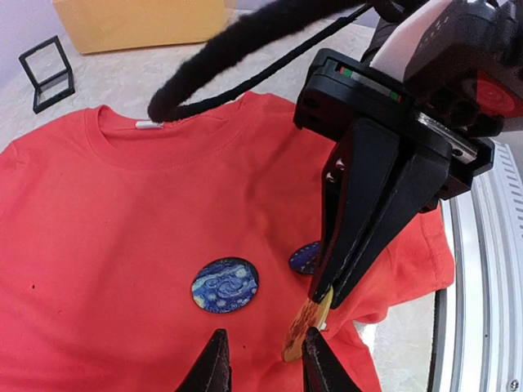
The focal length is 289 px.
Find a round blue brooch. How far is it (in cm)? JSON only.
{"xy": [225, 285], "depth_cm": 18.7}
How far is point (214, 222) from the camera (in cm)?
21.6
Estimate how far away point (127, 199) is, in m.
0.23
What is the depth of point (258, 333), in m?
0.17
